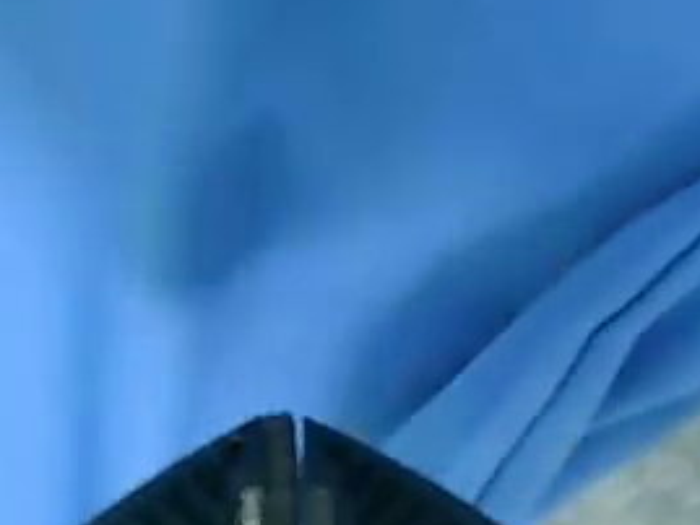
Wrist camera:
1. Find the distance between the blue cloth at pixel 318,14 and the camera. [centimetres] Format: JSON
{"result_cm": 14.0}
2. How far off is the spot at 126,300 from the blue cloth at pixel 318,14? [centimetres] Format: JSON
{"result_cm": 4.7}
3. Which is the more faraway one, the spot at 589,48 or the spot at 45,417? Format: JSON
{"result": "spot at 45,417"}
4. Give me the range from the camera to the spot at 610,237. [centimetres] Format: JSON
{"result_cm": 15.2}
5. How far is the spot at 287,11 from where the picture was taken? [centimetres] Format: JSON
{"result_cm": 14.0}
6. 40 cm — is the spot at 261,396 closer than that to the camera? Format: JSON
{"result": true}
7. How far does the camera sit from the spot at 126,300? [centimetres] Format: JSON
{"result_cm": 15.8}
8. what is distance of the spot at 316,476 to the camera
[centimetres] Format: JSON
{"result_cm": 12.2}
